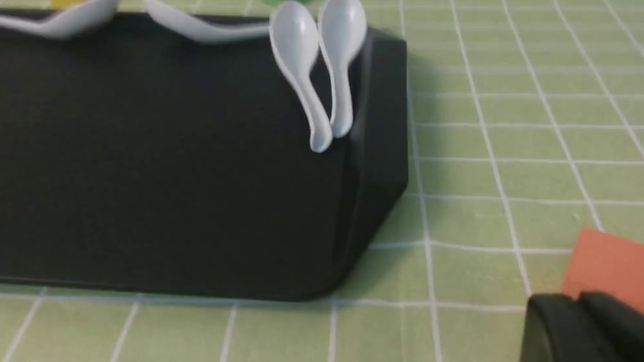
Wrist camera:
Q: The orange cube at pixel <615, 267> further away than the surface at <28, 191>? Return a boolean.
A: False
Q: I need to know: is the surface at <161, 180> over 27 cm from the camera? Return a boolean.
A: True
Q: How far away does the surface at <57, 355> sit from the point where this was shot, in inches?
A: Approximately 10.4 in
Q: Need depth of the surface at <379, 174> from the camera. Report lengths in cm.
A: Approximately 31.5 cm
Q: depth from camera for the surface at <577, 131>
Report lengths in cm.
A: Approximately 39.0 cm
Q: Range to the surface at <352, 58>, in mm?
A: Approximately 426 mm
